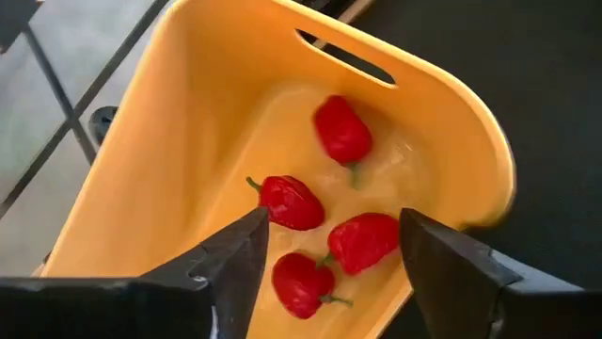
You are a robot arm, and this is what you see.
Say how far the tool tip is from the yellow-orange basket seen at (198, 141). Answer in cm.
10.2 cm

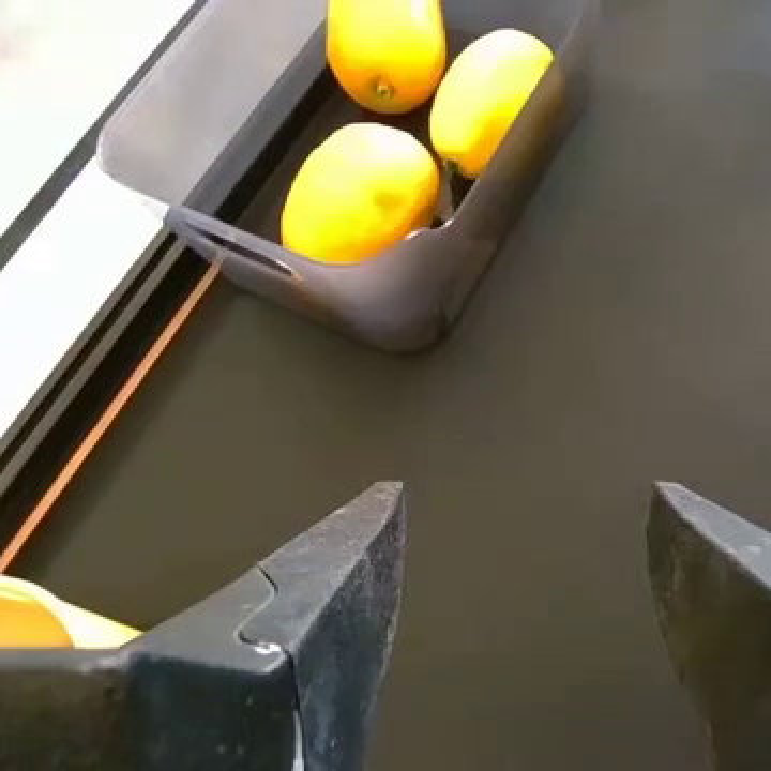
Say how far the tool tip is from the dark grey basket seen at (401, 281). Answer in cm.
14.7 cm

